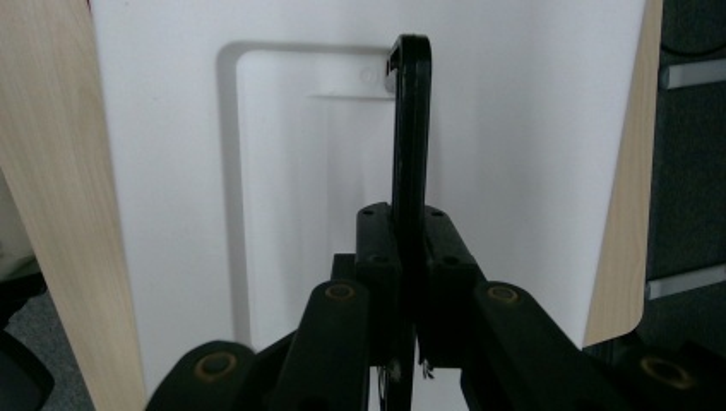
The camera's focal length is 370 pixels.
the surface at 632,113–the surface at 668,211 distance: 1.139 m
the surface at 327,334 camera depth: 0.060 m
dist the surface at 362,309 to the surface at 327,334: 0.009 m
